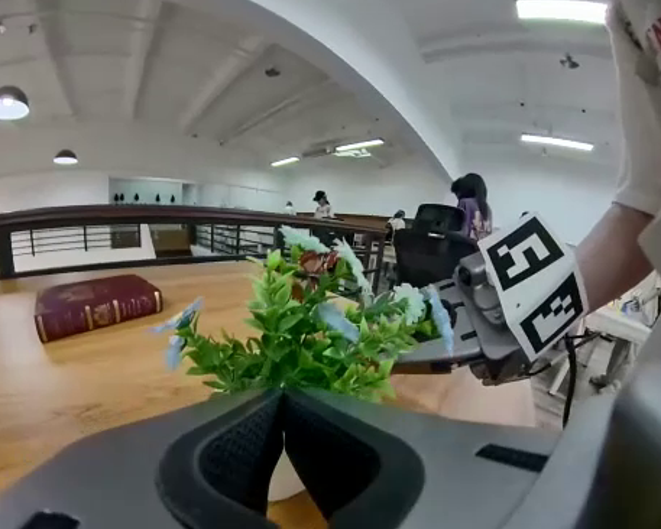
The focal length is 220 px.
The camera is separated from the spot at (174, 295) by 0.408 m.
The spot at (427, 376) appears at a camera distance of 0.302 m.
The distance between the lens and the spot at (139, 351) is 0.205 m.
